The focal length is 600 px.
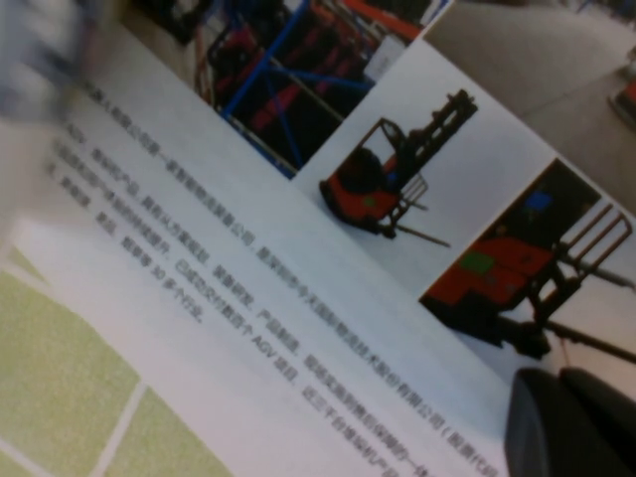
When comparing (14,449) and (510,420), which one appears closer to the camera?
(510,420)

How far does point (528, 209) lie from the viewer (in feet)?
0.414

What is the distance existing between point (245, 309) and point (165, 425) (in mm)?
34

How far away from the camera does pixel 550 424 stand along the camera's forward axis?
0.093 m

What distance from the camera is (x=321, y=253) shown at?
0.134m

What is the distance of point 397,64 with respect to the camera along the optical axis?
132 mm

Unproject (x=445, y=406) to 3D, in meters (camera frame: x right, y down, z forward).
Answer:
(0.028, 0.033, 0.129)

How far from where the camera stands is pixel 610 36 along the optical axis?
0.124m

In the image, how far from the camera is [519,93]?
0.127 metres

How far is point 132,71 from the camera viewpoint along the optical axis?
0.466 ft

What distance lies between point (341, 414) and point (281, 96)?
0.237 feet

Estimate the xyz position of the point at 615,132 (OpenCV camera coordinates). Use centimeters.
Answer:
(6.1, -2.4, 12.3)

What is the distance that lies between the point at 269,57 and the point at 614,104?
0.241 feet

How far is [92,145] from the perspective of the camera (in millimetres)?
144

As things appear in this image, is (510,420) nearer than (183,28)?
Yes

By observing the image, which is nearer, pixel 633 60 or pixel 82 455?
pixel 633 60

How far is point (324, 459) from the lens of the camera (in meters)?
0.134

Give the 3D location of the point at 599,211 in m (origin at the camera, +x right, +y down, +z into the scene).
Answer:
(0.058, -0.008, 0.124)

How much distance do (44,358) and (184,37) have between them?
3.29 inches

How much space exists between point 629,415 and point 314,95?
0.287 feet

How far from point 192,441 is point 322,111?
0.266ft
